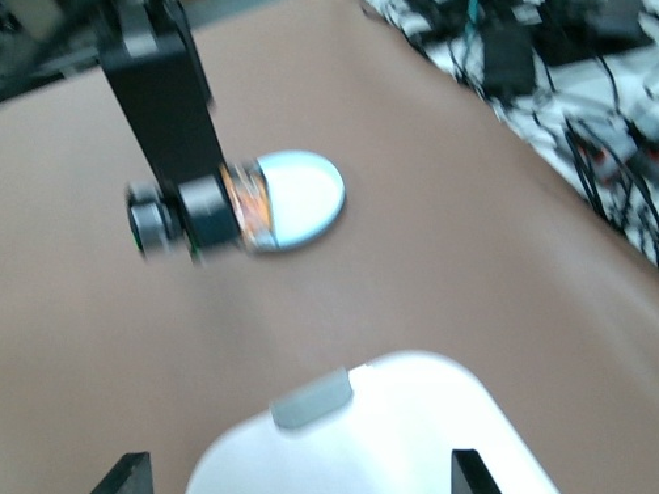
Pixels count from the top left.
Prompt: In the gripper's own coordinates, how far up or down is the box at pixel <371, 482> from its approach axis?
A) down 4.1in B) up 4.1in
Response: A

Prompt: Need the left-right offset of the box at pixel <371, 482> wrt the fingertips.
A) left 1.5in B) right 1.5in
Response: B

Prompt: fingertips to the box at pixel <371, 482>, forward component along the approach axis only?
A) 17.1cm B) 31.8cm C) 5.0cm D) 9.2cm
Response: A

